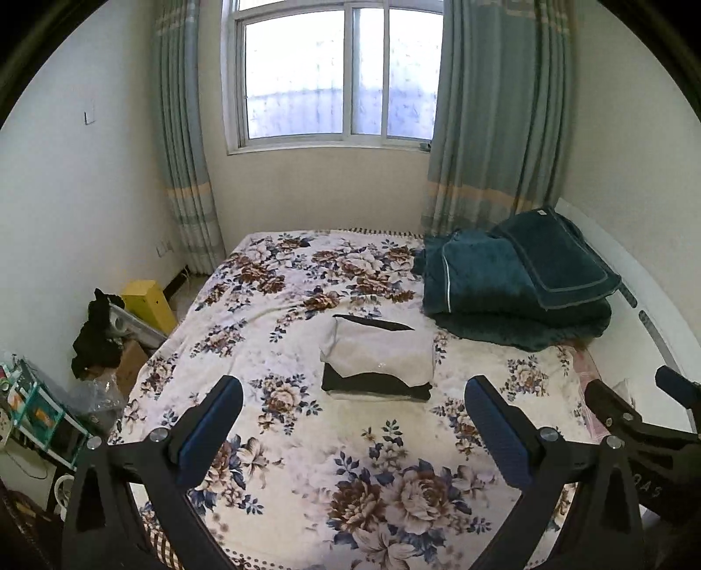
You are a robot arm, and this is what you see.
Prompt: Roughly how far is pixel (153, 236) from the yellow box near (148, 304) in the actual scene?
Response: 0.6 metres

Prompt: Do you think the floral bedspread near (306, 482) or the yellow box near (148, 304) is closer to the camera?
Response: the floral bedspread

Prompt: Tell me the distance from the camera to pixel (130, 270).
Response: 1.4 metres

Prompt: Estimate the camera's range to pixel (388, 522).
Response: 0.5 metres

Prompt: distance from camera to pixel (397, 268)?
Response: 1.3 metres

Prompt: Can you tell how far pixel (489, 247) is from the camera?
Response: 1.0 metres

Prompt: Give the depth of pixel (242, 154) relative to the camera.
Response: 1.5 metres

Prompt: What's the camera depth reading for pixel (456, 127)?
Response: 1.2 metres

